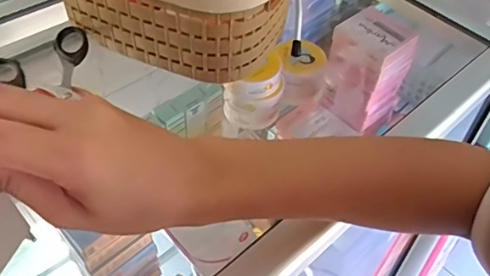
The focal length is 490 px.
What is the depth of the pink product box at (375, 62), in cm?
63.3
